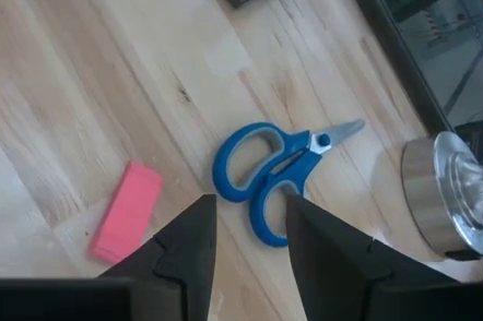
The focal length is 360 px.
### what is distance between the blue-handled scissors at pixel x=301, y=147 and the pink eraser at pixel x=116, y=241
Around 5.7 inches.

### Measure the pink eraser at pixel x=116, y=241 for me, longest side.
It's 1.9 inches long.

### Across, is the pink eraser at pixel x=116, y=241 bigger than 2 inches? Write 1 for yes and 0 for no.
0

